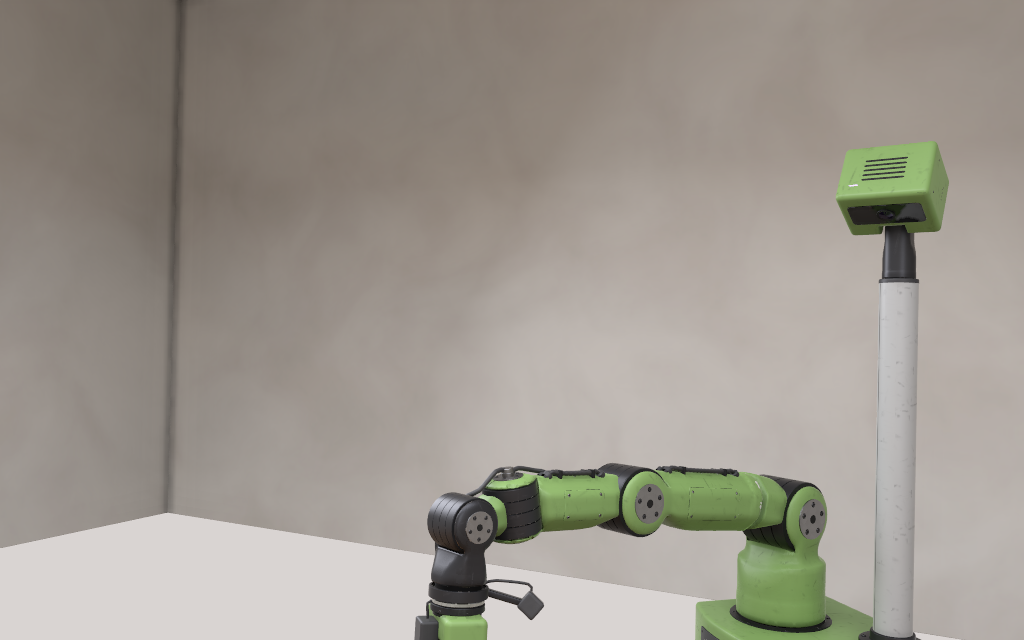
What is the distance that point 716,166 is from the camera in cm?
230.4

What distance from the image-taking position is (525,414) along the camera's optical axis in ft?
8.336

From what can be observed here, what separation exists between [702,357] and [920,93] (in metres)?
0.802

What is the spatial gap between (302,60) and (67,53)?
71.3 cm

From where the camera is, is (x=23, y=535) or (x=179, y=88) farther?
(x=179, y=88)

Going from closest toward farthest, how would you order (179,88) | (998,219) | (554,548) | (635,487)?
(635,487) → (998,219) → (554,548) → (179,88)

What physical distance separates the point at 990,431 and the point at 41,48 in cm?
280.1

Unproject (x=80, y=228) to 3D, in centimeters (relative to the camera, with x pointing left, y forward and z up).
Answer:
(136.5, 285.7, 29.0)

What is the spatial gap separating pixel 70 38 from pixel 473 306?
5.018 feet

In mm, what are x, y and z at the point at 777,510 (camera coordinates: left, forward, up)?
(-387, 1316, -278)

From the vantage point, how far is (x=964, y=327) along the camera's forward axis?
2.036 meters

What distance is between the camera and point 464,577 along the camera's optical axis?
1020 mm

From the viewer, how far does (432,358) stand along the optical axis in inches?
105.76

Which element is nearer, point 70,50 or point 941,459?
point 941,459

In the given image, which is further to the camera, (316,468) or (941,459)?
(316,468)

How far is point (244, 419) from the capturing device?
9.920ft

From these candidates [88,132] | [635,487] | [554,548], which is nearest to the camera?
[635,487]

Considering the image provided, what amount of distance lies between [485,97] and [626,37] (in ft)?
1.463

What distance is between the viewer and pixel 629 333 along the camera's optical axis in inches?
94.61

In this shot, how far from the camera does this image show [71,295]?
2832 mm

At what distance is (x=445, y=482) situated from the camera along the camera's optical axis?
8.719ft

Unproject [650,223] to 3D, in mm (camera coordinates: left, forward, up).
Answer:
(-365, 2382, 255)

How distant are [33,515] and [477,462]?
1364mm
